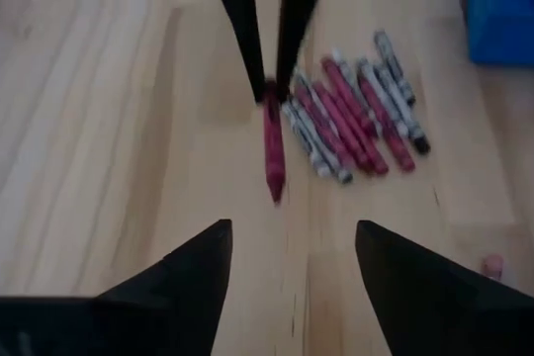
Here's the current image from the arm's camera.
An arm moving in from the image's left side grabs the first object it reaches horizontally. Which is it, the silvery-grey crayon at <381, 39> or the grey crayon at <300, 130>?
Answer: The grey crayon.
Supposing the image were spun a quarter turn four times, would the silvery-grey crayon at <381, 39> lie to the right or left of the grey crayon at <300, 130>?
Answer: Right.
